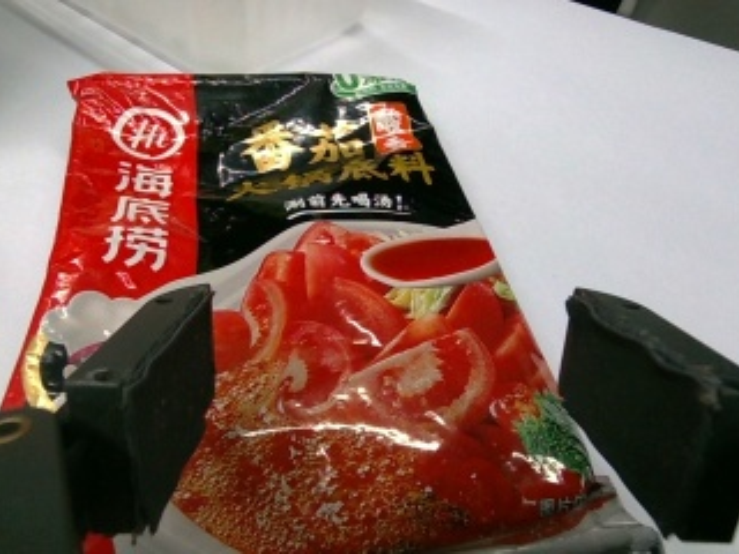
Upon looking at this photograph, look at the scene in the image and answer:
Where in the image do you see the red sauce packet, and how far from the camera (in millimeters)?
(312, 324), 130 millimeters

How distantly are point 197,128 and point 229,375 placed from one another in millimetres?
121

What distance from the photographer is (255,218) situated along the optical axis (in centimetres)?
16.4

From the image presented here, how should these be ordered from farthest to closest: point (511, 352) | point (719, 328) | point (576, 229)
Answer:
point (576, 229)
point (719, 328)
point (511, 352)

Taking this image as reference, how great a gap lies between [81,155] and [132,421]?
148mm

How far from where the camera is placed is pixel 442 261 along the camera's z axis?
0.513 ft

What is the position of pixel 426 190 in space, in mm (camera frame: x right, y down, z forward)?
(20, -31, 182)

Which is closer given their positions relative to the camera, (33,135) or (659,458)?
(659,458)

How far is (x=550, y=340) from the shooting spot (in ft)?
0.591

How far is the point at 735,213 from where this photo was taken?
0.780 feet

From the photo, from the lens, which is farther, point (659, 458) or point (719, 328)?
point (719, 328)

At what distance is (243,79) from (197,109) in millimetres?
25

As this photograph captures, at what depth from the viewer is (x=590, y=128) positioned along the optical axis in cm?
27.4

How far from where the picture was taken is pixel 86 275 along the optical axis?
0.137 metres

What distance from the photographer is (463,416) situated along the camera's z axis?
0.116 m

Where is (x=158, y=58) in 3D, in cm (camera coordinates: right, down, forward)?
(-11.8, -12.2, 27.2)

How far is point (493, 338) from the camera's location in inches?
5.35
